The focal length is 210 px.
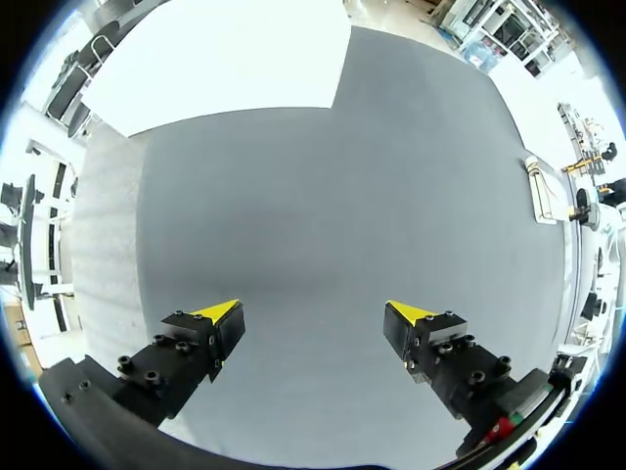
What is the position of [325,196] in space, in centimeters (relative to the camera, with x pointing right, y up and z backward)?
(1.5, 4.6, -25.5)

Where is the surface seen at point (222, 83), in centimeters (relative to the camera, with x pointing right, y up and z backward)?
(-11.1, 18.3, -18.7)

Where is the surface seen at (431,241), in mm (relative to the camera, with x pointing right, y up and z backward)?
(169, -12, -259)

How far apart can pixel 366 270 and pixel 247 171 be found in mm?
196

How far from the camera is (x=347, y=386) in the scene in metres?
0.230

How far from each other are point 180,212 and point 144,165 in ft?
0.414

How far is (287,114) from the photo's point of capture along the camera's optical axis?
263 mm

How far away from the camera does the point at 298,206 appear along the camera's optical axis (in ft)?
0.825

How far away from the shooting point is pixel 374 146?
0.268 meters

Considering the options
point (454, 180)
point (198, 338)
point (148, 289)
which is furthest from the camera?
point (454, 180)

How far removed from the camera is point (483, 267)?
10.34 inches

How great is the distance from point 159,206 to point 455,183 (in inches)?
17.98

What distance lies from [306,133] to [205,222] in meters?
0.180

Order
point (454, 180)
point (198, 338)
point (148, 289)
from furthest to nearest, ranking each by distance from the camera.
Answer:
point (454, 180)
point (148, 289)
point (198, 338)

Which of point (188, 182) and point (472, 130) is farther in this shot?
point (472, 130)

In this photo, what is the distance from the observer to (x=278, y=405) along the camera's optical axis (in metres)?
0.220

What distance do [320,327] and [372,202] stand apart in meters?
0.172

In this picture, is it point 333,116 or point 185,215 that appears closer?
point 185,215

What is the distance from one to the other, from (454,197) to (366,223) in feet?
0.540

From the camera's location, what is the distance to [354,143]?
266 millimetres

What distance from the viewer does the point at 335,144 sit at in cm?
26.4

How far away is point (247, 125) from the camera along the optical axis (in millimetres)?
258
